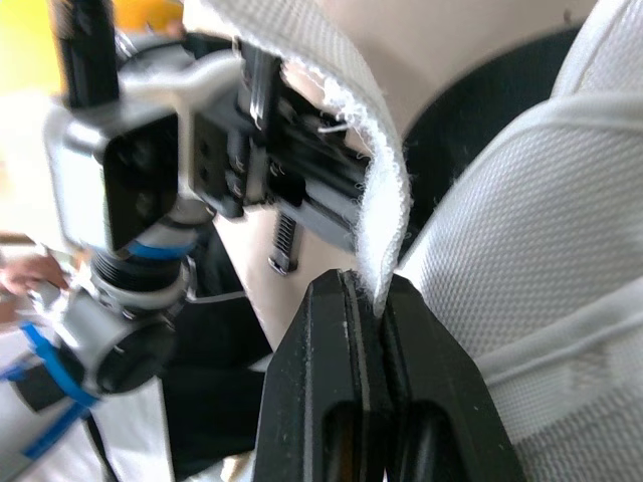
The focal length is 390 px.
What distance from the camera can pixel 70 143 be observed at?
108 mm

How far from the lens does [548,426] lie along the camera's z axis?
69mm

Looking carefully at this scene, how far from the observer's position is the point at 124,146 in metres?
0.115

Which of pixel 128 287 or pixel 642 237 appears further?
pixel 128 287

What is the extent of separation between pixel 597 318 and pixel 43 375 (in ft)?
1.001

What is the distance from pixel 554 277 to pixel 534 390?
2.2 cm

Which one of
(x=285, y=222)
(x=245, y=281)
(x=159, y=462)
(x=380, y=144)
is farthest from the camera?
(x=159, y=462)

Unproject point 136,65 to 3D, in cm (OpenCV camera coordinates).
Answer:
(-8.2, -7.8, 17.2)

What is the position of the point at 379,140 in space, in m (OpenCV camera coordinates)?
(0.010, -0.018, 0.068)

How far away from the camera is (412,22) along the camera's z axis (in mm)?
163

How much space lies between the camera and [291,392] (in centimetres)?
5.9

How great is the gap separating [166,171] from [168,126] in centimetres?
1.6

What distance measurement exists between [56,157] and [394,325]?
0.105 m

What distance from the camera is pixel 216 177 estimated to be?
0.151 metres

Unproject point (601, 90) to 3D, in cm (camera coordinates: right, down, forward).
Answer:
(6.3, -3.4, 8.6)

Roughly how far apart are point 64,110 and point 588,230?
0.136m

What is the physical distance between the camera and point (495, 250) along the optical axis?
0.088 metres

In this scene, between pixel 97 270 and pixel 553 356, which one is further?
pixel 97 270

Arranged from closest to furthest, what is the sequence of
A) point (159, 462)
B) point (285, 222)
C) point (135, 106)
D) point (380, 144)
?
1. point (380, 144)
2. point (135, 106)
3. point (285, 222)
4. point (159, 462)

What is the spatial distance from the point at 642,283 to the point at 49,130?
0.471 feet

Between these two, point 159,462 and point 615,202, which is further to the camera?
point 159,462

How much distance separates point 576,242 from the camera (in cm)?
7.8

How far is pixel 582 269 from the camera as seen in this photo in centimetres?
7.4
